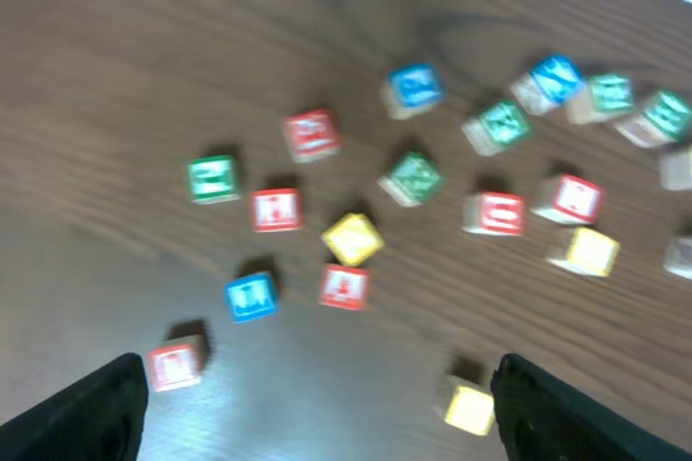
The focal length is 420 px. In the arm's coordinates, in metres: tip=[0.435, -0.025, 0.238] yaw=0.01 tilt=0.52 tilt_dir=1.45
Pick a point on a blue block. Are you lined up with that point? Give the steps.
Blue block: at (250, 292)
Going straight down, the gripper lands at: (292, 288)
Offset right in the picture ≈ -0.032 m
Offset up in the picture ≈ -0.001 m
Picture right, in the arm's axes = (cos(yaw), sin(yaw)) = (cos(0.01), sin(0.01)) = (1.000, 0.010)
Picture up, in the arm's axes = (-sin(yaw), cos(yaw)) = (-0.010, 1.000)
Move = offset right * picture right + offset up * picture up = -0.032 * (1.000, 0.010) + (-0.001) * (-0.010, 1.000) = (-0.032, -0.001) m
New position = tip + move = (0.435, -0.025) + (-0.032, -0.001) = (0.403, -0.026) m
Length of the move = sqrt((-0.032)^2 + (-0.001)^2) = 0.032 m
Lined up (within 0.02 m)? 0.032 >= 0.02, so no
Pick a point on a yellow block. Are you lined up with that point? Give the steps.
Yellow block: at (593, 249)
Going straight down, the gripper lands at: (292, 288)
Offset right in the picture ≈ 0.232 m
Offset up in the picture ≈ 0.036 m
Picture right, in the arm's axes = (cos(yaw), sin(yaw)) = (cos(0.01), sin(0.01)) = (1.000, 0.010)
Picture up, in the arm's axes = (-sin(yaw), cos(yaw)) = (-0.010, 1.000)
Move = offset right * picture right + offset up * picture up = 0.232 * (1.000, 0.010) + 0.036 * (-0.010, 1.000) = (0.232, 0.038) m
New position = tip + move = (0.435, -0.025) + (0.232, 0.038) = (0.667, 0.013) m
Length of the move = sqrt(0.232^2 + 0.038^2) = 0.235 m
Lined up (within 0.02 m)? 0.235 >= 0.02, so no
